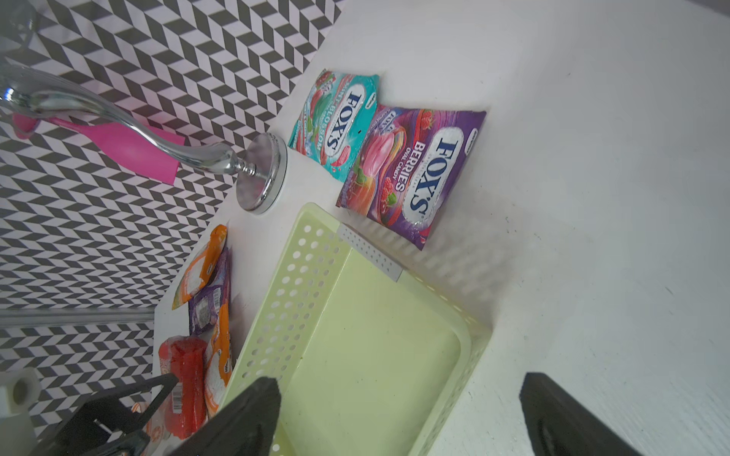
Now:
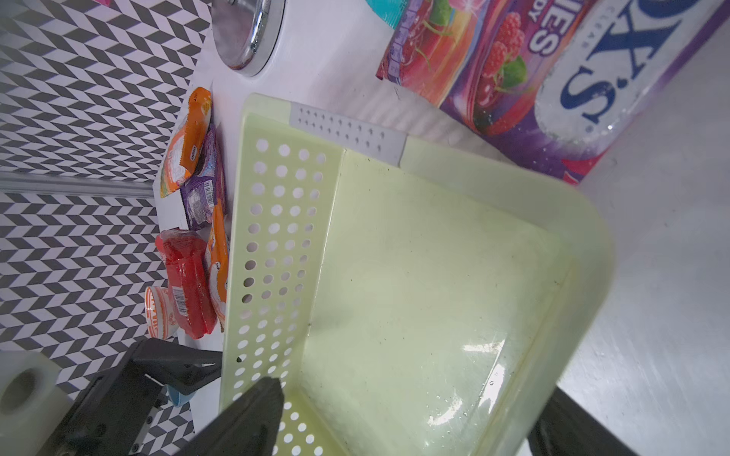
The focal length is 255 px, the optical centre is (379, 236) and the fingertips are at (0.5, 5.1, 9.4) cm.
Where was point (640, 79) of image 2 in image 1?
[434, 196]
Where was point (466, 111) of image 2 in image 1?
[377, 216]
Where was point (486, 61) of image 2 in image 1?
[381, 195]
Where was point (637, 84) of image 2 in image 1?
[434, 198]
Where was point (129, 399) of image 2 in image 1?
out of view
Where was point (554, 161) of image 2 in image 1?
[414, 232]
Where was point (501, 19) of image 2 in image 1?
[384, 179]
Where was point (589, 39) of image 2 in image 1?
[414, 184]
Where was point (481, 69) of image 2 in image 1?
[380, 198]
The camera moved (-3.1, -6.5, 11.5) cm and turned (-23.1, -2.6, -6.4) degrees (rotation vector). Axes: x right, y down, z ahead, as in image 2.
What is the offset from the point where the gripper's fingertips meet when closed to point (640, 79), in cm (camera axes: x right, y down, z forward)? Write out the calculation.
Same point in image 1: (434, 196)
Lens distortion: small
With the camera's turn undone = (434, 196) rotated by (23.1, 2.6, 6.4) degrees = (468, 84)
Parallax in x = 468 - 640 = -172 px
Pixels from centre = 468 - 379 = 89 px
Depth = (focal length * move right - pixels from centre * move ahead) / parallax = (255 * (-3.1) - 89 * 11.5) / (-172) = (-790.5 - 1023.5) / (-172) = -1814 / (-172) = 10.5 cm
Right of the camera ≈ 10.8 cm
Down from the camera ≈ -6.1 cm
Offset = (right, down, depth) - fingertips = (10.8, -6.1, 10.5) - (0.5, 5.1, 9.4) = (10.3, -11.2, 1.1) cm
Would the fingertips close on that exact spot? no
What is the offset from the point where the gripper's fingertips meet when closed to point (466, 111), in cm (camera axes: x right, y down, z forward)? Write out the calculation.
Same point in image 1: (377, 216)
Lens distortion: small
With the camera's turn undone = (377, 216) rotated by (23.1, 2.6, 6.4) degrees = (398, 104)
Parallax in x = 398 - 466 = -68 px
Pixels from centre = 398 - 379 = 19 px
Depth = (focal length * move right - pixels from centre * move ahead) / parallax = (255 * (-3.1) - 19 * 11.5) / (-68) = (-790.5 - 218.5) / (-68) = -1009 / (-68) = 14.8 cm
Right of the camera ≈ 5.1 cm
Down from the camera ≈ -6.9 cm
Offset = (right, down, depth) - fingertips = (5.1, -6.9, 14.8) - (0.5, 5.1, 9.4) = (4.6, -12.0, 5.4) cm
Would the fingertips close on that exact spot? no
